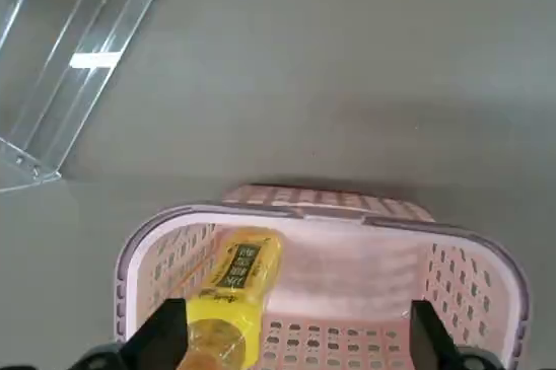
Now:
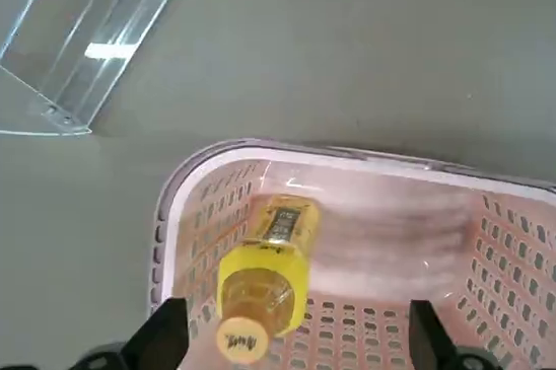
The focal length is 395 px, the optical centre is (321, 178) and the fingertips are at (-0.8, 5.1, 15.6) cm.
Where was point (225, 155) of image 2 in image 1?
[174, 221]
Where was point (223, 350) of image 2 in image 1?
out of view
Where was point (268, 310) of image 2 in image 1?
[219, 359]
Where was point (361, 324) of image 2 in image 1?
[324, 345]
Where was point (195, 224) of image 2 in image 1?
[155, 276]
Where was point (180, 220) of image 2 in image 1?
[138, 278]
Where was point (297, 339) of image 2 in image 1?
[263, 364]
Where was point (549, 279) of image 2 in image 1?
[481, 307]
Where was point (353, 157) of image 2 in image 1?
[294, 216]
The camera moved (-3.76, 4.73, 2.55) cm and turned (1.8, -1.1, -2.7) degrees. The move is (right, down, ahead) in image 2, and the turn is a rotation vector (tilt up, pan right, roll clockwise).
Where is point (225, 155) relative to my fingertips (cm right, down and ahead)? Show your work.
Same point in image 1: (174, 221)
Lens distortion: small
With the camera's turn undone = (174, 221) rotated by (-1.8, 1.1, 2.7) degrees = (180, 226)
Shift in y = 226 − 155 = 71 px
Pixels from centre = 226 − 178 = 48 px
Depth = (focal length × move down − pixels from centre × move ahead) / shift = (395 × 4.73 − 48 × 2.55) / 71 = (1868.35 − 122.4) / 71 = 1745.95 / 71 = 24.6 cm
Right of the camera = (x − centre x) × depth / focal length = (225 − 321) × 24.6 / 395 = -6.0 cm
Down from the camera = (y − centre y) × depth / focal length = (155 − 178) × 24.6 / 395 = -1.4 cm
From the fingertips = (right, down, depth) − fingertips = (-6.0, -1.4, 24.6) − (-0.8, 5.1, 15.6) = (-5.2, -6.5, 9.0) cm
Would closing now pinch that exact spot? no
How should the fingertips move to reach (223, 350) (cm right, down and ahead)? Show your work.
Same point in image 1: out of view, so can't triangulate
Depth ≈ 21.5 cm
Right of the camera = (x − centre x) × depth / focal length = (223 − 321) × 21.5 / 395 = -5.3 cm
Down from the camera = (y − centre y) × depth / focal length = (350 − 178) × 21.5 / 395 = 9.4 cm
From the fingertips = (right, down, depth) − fingertips = (-5.3, 9.4, 21.5) − (-0.8, 5.1, 15.6) = (-4.5, 4.3, 5.9) cm
Would closing now pinch that exact spot? no
